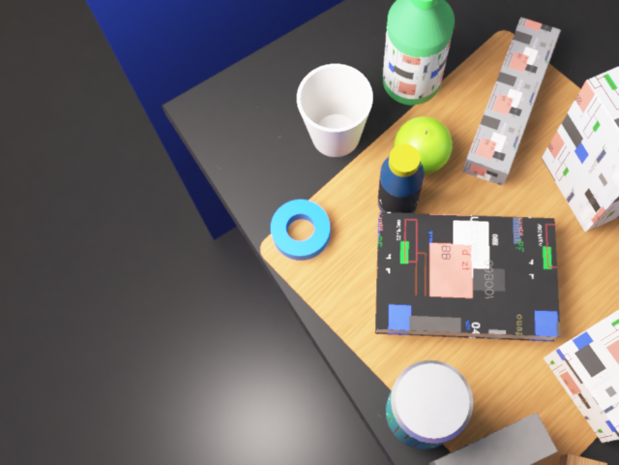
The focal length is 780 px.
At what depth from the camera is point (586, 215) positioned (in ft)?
2.740

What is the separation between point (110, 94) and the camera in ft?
6.358

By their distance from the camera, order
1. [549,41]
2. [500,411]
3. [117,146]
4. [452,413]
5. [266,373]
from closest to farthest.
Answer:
[452,413]
[500,411]
[549,41]
[266,373]
[117,146]

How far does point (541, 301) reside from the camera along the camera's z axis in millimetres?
807

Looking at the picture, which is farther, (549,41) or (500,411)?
(549,41)

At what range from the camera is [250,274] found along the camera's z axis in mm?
1772

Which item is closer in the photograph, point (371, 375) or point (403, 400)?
point (403, 400)

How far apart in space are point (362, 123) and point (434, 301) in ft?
0.667

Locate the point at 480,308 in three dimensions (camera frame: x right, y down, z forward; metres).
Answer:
(0.178, 0.079, 0.807)

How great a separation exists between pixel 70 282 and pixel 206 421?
0.455m

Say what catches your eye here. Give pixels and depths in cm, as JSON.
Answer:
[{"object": "box", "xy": [511, 102], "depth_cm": 87.1}, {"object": "block", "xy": [506, 446], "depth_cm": 73.6}, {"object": "bottle", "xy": [400, 180], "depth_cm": 77.8}]

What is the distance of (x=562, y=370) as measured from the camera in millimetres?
780

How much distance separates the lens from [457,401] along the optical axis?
69.7 cm

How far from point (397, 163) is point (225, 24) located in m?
0.478

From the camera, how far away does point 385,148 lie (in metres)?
0.900

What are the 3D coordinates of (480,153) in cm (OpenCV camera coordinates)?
(18.8, -8.7, 85.3)

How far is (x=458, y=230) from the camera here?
836 mm

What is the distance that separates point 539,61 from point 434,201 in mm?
200
